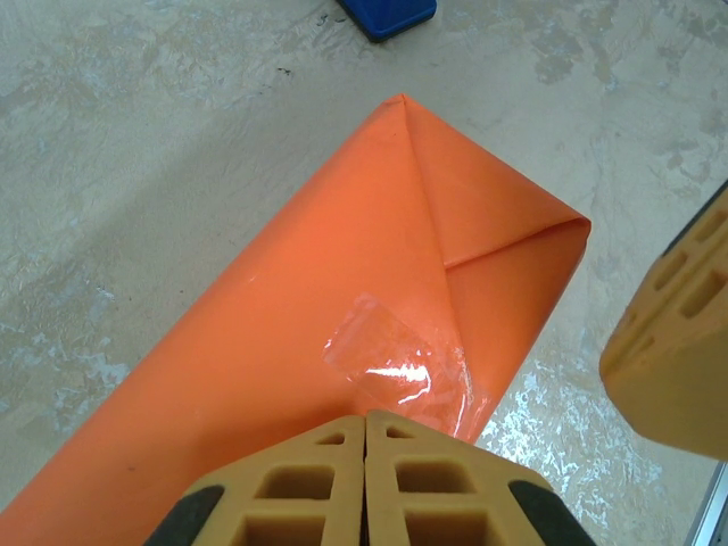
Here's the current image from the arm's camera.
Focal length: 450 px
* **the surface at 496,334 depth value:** 10.7 cm.
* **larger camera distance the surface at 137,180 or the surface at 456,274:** The surface at 137,180.
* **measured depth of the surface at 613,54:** 36.3 cm.
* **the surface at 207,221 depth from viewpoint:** 26.0 cm.
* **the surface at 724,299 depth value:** 7.3 cm.
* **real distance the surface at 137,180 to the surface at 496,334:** 23.5 cm.
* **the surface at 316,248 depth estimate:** 10.1 cm.
